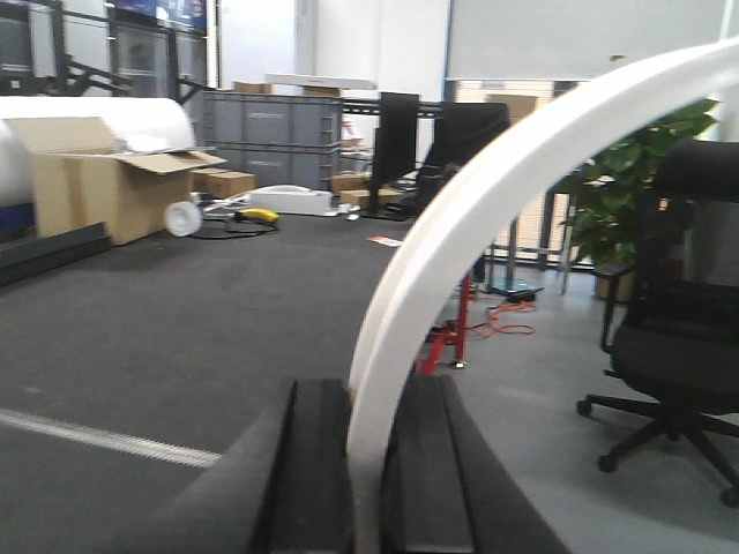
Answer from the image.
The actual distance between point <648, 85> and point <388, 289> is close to 6.7cm.
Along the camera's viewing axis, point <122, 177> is 162.7cm out.
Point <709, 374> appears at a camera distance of 180.8cm.
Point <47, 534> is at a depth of 54.6cm.
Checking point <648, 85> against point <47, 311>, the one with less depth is point <648, 85>.
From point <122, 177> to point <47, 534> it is 124.0cm.
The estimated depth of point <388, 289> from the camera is 13.4cm.
